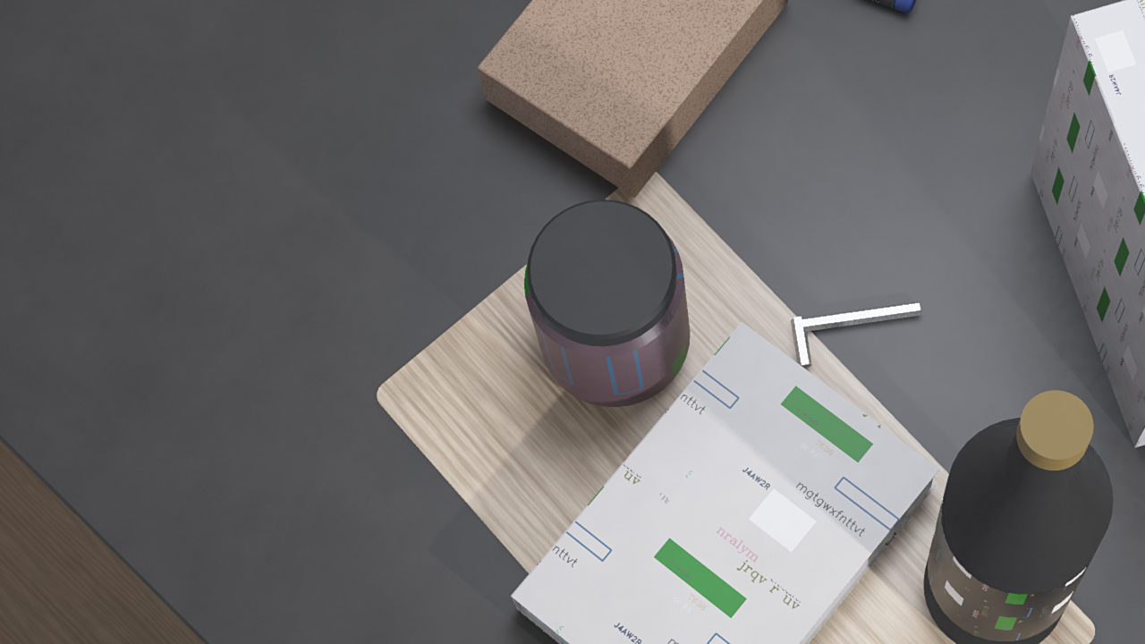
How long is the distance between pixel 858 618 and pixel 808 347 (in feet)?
0.504

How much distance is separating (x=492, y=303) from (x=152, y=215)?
0.686ft

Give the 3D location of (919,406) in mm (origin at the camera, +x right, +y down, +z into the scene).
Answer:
(191, 47, 1299)

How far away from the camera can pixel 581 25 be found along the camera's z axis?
1342mm

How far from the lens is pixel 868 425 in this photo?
1.262 m

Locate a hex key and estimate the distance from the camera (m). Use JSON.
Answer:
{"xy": [843, 320], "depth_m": 1.311}

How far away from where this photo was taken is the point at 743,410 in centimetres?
127.1

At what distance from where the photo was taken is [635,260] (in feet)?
3.996

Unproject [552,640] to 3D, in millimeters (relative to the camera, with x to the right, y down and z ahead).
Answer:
(-11, 172, 1273)

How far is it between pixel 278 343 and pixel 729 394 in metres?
0.262

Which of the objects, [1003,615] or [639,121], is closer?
[1003,615]

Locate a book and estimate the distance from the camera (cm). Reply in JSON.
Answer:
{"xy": [732, 514], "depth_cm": 125.2}

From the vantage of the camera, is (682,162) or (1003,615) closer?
(1003,615)

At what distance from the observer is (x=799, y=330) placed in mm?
1312

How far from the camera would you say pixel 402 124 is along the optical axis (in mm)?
1381

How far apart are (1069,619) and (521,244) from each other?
0.369 meters

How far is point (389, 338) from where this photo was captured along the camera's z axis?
4.391 feet

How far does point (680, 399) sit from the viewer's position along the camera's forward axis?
1.276 m

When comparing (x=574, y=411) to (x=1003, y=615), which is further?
(x=574, y=411)
